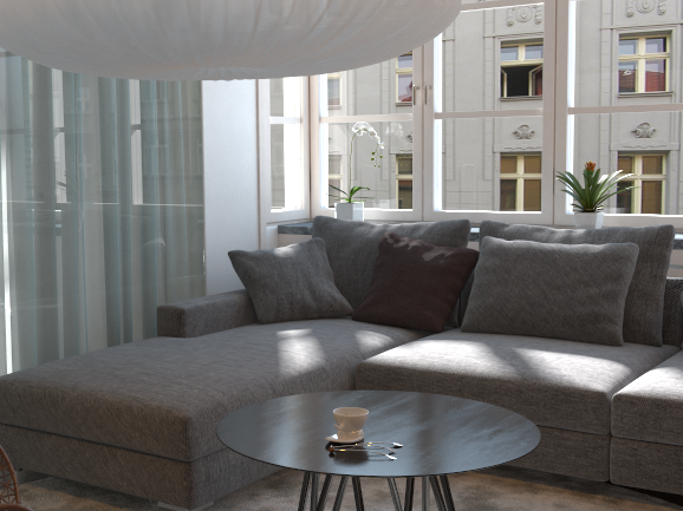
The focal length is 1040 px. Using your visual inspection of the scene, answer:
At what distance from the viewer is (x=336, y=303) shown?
4.74 m

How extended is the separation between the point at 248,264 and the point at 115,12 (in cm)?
233

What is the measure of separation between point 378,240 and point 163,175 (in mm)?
1041

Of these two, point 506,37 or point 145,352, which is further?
point 506,37

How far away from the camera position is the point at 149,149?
4666 millimetres

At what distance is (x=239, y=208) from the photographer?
5274mm

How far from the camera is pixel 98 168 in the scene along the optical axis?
173 inches

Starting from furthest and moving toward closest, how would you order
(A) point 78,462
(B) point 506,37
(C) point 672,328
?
(B) point 506,37 → (C) point 672,328 → (A) point 78,462

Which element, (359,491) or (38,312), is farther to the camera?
(38,312)

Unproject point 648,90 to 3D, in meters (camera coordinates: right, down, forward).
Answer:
(16.65, -9.04, 59.07)

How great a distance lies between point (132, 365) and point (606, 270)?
1888 millimetres

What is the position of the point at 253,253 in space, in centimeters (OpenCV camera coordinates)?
(-41, -1, 483)

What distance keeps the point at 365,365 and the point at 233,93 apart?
1.83 metres

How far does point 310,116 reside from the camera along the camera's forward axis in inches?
228

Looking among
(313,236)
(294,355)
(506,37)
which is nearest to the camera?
(294,355)

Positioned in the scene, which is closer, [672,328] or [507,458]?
[507,458]

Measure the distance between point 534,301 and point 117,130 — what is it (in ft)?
6.23

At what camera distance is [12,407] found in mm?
3562

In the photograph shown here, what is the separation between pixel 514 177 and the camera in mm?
63456

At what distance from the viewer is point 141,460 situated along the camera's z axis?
3295 mm

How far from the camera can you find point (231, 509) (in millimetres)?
3482

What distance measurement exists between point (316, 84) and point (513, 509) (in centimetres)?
293

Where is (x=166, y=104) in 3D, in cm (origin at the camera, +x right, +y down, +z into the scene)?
(-81, -69, 475)
